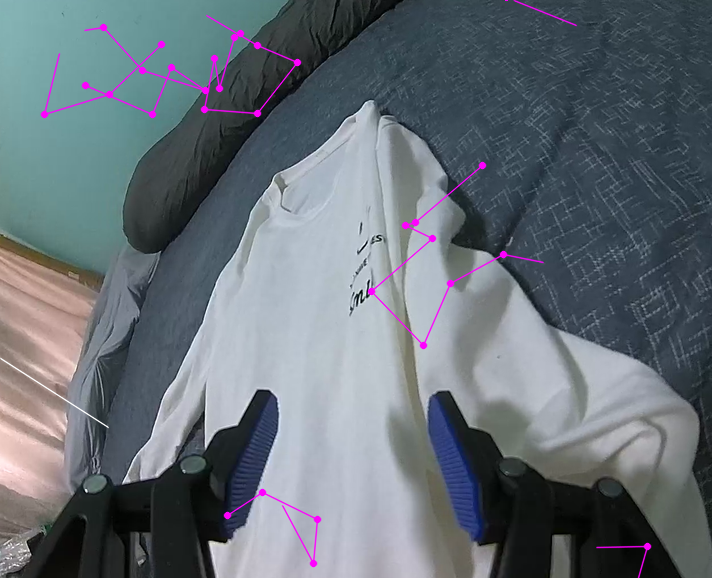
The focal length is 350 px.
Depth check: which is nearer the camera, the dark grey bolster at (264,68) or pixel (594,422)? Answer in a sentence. The nearer to the camera, of the dark grey bolster at (264,68) and pixel (594,422), is pixel (594,422).
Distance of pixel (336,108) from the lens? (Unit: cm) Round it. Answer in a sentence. The scene depth at pixel (336,108) is 48 cm.
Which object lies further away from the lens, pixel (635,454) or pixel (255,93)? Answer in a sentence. Of pixel (635,454) and pixel (255,93), the camera is farther from pixel (255,93).
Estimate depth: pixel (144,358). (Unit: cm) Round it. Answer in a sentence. From the viewpoint of this photo, pixel (144,358) is 72 cm away.
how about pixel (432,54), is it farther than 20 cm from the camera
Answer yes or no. yes
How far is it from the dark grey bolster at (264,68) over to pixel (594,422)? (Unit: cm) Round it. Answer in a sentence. The segment joining the dark grey bolster at (264,68) and pixel (594,422) has a length of 87 cm.
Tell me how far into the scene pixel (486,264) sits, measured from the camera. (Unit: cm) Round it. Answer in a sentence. The distance from the camera to pixel (486,264) is 16 cm.
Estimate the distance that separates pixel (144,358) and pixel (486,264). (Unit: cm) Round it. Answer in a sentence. The 3D distance between pixel (144,358) and pixel (486,264) comes to 83 cm.
